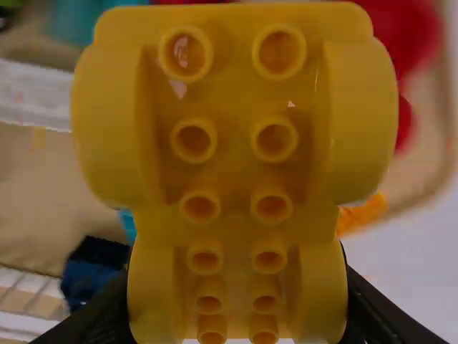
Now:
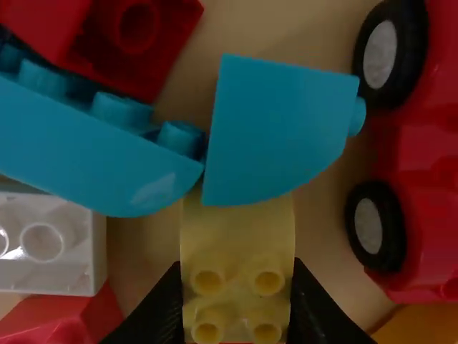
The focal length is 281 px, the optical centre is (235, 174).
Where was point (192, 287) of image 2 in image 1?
moved
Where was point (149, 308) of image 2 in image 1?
on the gripper
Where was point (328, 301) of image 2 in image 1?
on the gripper
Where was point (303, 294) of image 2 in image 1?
on the gripper
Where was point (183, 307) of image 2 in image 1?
on the gripper
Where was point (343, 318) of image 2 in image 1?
on the gripper
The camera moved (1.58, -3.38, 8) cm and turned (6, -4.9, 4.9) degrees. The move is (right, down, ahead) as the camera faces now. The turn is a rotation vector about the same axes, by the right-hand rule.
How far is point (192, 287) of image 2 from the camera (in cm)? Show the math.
Same point in image 1: it moved, so can't triangulate
Depth: about 7.5 cm
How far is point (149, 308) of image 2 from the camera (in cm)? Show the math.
Same point in image 1: it moves with the camera, so can't triangulate
Depth: about 6.3 cm
